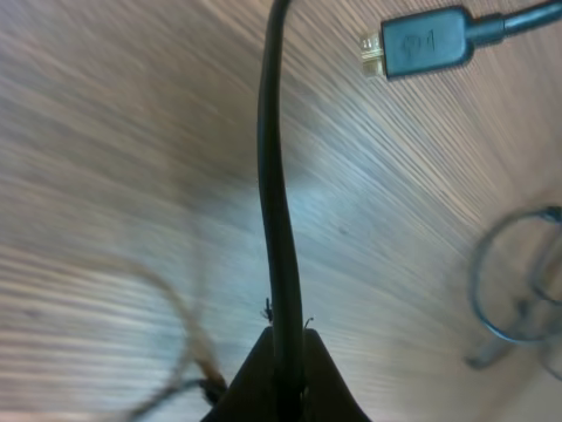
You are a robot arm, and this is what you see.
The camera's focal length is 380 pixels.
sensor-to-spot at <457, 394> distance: 535 mm
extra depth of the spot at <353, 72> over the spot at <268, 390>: 122 mm
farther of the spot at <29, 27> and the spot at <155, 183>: The spot at <155, 183>
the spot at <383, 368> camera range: 376 mm
